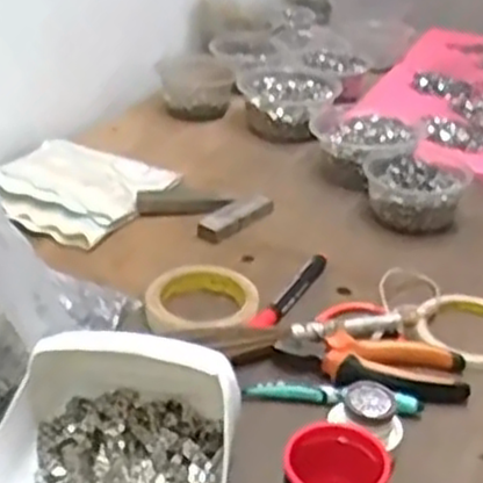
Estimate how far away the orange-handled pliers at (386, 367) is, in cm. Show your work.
Edge pixels: (323, 357), (469, 386)
Actual span across the line of sight ≈ 12.0 cm
Apparent span = sqrt((469 - 323)^2 + (386 - 357)^2) = 149 px
Focal length ≈ 830 px
Depth = focal length * actual span / apparent span = 830 * 12.0 / 149 = 66.8 cm
